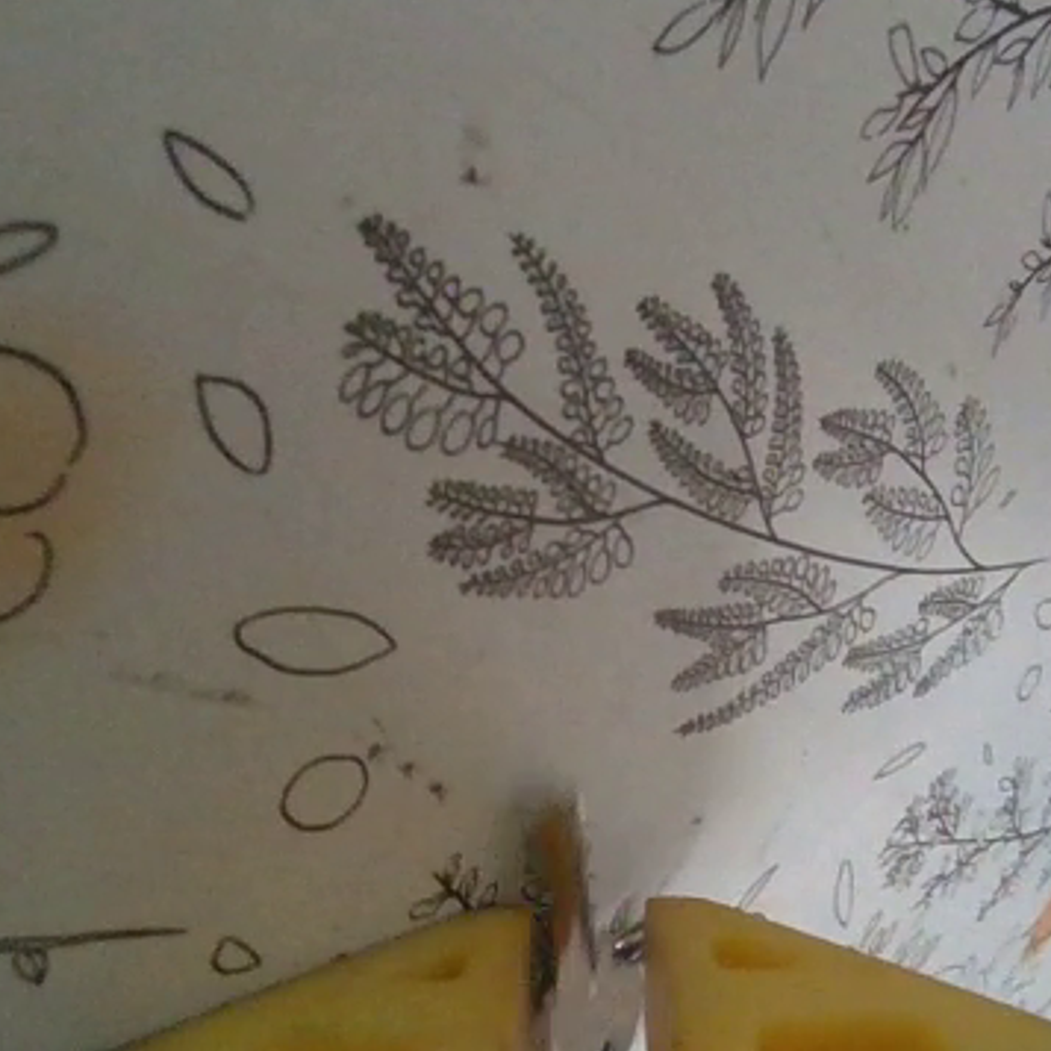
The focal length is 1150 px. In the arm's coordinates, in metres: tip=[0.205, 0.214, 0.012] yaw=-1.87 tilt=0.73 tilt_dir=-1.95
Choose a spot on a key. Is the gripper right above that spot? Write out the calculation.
Key: pixel (557, 890)
Spot straight below the gripper: (561, 935)
Offset right in the picture ≈ -0.001 m
Offset up in the picture ≈ 0.005 m
Picture right, in the arm's axes = (cos(yaw), sin(yaw)) = (cos(-1.87), sin(-1.87)) = (-0.295, -0.956)
Picture up, in the arm's axes = (-sin(yaw), cos(yaw)) = (0.956, -0.295)
Move = offset right × picture right + offset up × picture up = -0.001 × (-0.295, -0.956) + 0.005 × (0.956, -0.295) = (0.005, -0.001) m
Target = tip + move = (0.205, 0.214) + (0.005, -0.001) = (0.210, 0.213) m
Distance to move = √(0.005² + (-0.001)²) = 0.005 m
Lined up (within 0.02 m)? 0.005 < 0.02, so yes
